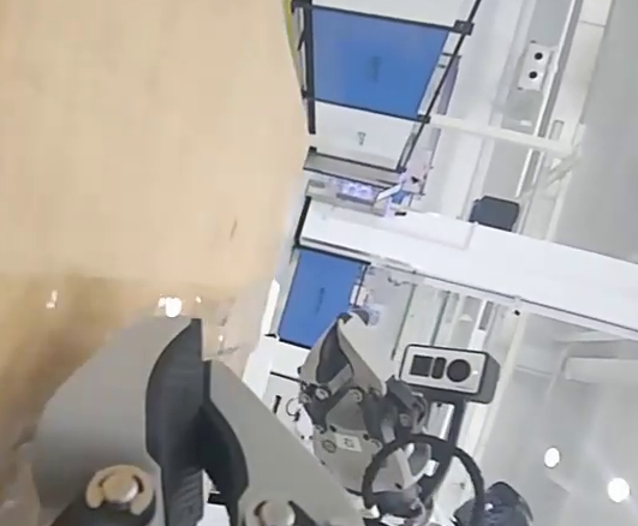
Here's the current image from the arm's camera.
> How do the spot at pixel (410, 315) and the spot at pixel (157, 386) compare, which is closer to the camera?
the spot at pixel (157, 386)
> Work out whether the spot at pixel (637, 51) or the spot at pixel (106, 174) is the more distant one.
the spot at pixel (637, 51)
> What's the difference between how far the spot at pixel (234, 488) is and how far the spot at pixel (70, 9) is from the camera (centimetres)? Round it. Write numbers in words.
two centimetres
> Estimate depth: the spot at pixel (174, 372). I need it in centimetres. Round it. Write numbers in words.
ten centimetres
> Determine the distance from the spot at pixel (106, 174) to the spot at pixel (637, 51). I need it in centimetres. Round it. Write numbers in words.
six hundred six centimetres
